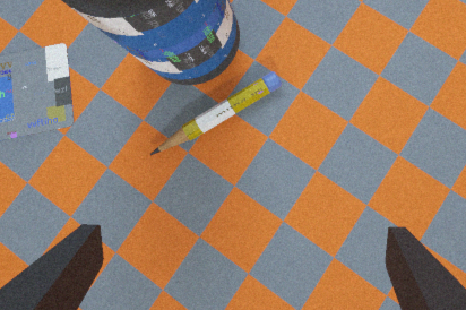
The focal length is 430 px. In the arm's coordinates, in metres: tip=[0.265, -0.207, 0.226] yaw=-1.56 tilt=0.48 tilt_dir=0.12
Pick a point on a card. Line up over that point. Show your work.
Card: at (2, 97)
Going straight down, the gripper lands at: (273, 211)
Offset right in the image ≈ -0.169 m
Offset up in the image ≈ 0.067 m
Image right, in the arm's axes = (cos(yaw), sin(yaw)) = (cos(-1.56), sin(-1.56)) = (0.011, -1.000)
Image up, in the arm's axes = (-sin(yaw), cos(yaw)) = (1.000, 0.011)
Move = offset right × image right + offset up × image up = -0.169 × (0.011, -1.000) + 0.067 × (1.000, 0.011) = (0.065, 0.170) m
New position = tip + move = (0.265, -0.207) + (0.065, 0.170) = (0.330, -0.037) m
Length of the move = √(0.065² + 0.170²) = 0.182 m
Lined up before moving (within 0.02 m)? 0.182 ≥ 0.02, so no
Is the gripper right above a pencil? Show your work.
Pencil: at (222, 111)
Going straight down, the gripper lands at: (273, 211)
Offset right in the image ≈ -0.030 m
Offset up in the image ≈ 0.056 m
Image right, in the arm's axes = (cos(yaw), sin(yaw)) = (cos(-1.56), sin(-1.56)) = (0.011, -1.000)
Image up, in the arm's axes = (-sin(yaw), cos(yaw)) = (1.000, 0.011)
Move = offset right × image right + offset up × image up = -0.030 × (0.011, -1.000) + 0.056 × (1.000, 0.011) = (0.056, 0.031) m
New position = tip + move = (0.265, -0.207) + (0.056, 0.031) = (0.321, -0.176) m
Length of the move = √(0.056² + 0.031²) = 0.064 m
Lined up (within 0.02 m)? 0.064 ≥ 0.02, so no
